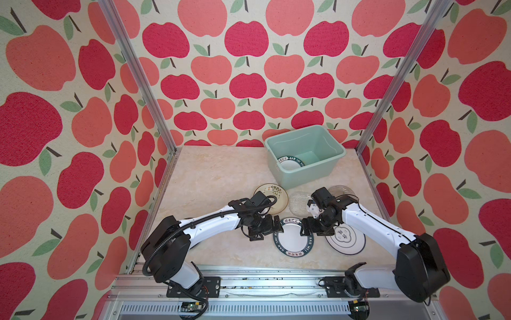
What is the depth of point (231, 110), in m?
1.066
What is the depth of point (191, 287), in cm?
63.5
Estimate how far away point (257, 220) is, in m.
0.701
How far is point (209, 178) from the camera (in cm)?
109.7
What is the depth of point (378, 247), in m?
0.866
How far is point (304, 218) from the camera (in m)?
0.783
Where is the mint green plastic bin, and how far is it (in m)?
(304, 156), 1.154 m
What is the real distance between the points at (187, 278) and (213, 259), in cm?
23.5
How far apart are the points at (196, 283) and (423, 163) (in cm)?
97.0
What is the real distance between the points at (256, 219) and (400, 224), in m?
0.720
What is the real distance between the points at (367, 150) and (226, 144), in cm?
87.1
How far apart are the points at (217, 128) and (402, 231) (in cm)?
98.2
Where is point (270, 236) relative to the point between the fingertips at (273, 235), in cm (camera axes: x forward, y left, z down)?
7.7, 0.8, 3.3
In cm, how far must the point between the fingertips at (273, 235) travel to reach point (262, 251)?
9.9
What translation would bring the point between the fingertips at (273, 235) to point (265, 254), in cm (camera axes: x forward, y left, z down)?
2.4, 3.0, 9.2
